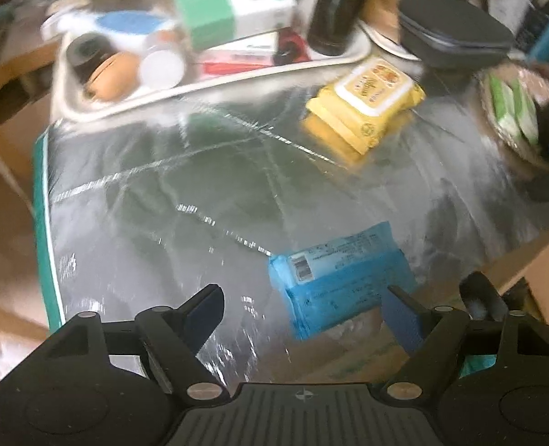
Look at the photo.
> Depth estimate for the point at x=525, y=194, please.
About 15.3 inches.
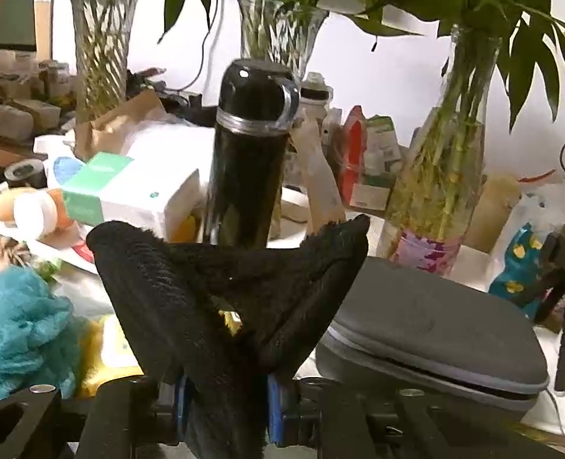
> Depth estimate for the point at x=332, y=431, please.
About 2.9 inches.
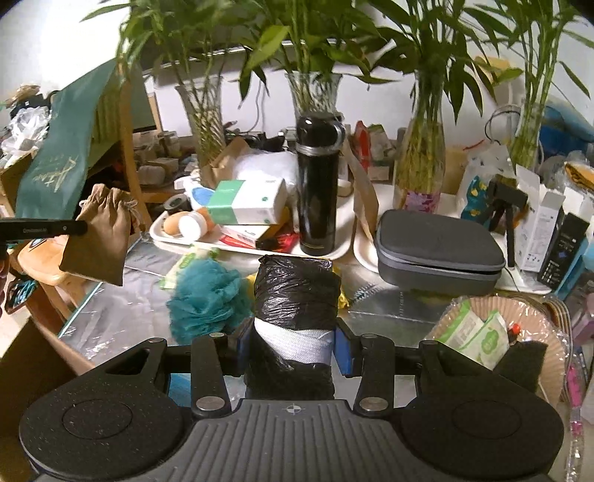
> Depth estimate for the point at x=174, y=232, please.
About 21.2 inches.
